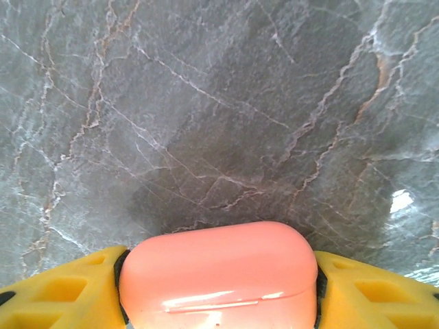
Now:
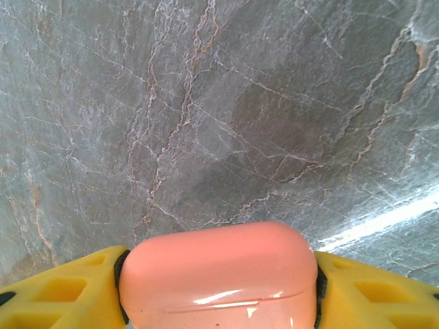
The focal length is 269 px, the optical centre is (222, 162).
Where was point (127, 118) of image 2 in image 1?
[13, 110]
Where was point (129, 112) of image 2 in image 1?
[15, 102]
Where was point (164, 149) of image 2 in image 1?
[64, 156]
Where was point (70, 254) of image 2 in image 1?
out of view
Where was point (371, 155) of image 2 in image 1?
[318, 184]
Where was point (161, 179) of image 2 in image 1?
[60, 195]
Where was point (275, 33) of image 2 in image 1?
[214, 18]
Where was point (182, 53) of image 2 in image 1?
[90, 29]
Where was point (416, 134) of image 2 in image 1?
[368, 164]
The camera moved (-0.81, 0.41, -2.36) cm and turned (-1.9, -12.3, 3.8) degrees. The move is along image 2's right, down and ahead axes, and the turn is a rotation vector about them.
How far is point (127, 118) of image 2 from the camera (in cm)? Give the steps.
In image 1: (13, 110)
Lens distortion: small
With the camera's turn undone = (13, 110) rotated by (1.9, 12.3, -3.8) degrees = (90, 118)
Shift in x = 90 − 127 = -37 px
Pixels from centre = 90 − 222 = -132 px
Depth = (focal length × move right − pixels from centre × move ahead) ÷ shift = (269 × (-0.81) − (-132) × (-2.36)) ÷ (-37) = (-217.89 − 311.52) ÷ (-37) = -529.41 ÷ (-37) = 14.3 cm
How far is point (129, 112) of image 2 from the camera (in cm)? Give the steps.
In image 1: (15, 102)
Lens distortion: small
With the camera's turn undone = (15, 102) rotated by (1.9, 12.3, -3.8) degrees = (91, 111)
Shift in x = 91 − 129 = -38 px
Pixels from centre = 91 − 222 = -131 px
Depth = (focal length × move right − pixels from centre × move ahead) ÷ shift = (269 × (-0.81) − (-131) × (-2.36)) ÷ (-38) = (-217.89 − 309.16) ÷ (-38) = -527.05 ÷ (-38) = 13.9 cm
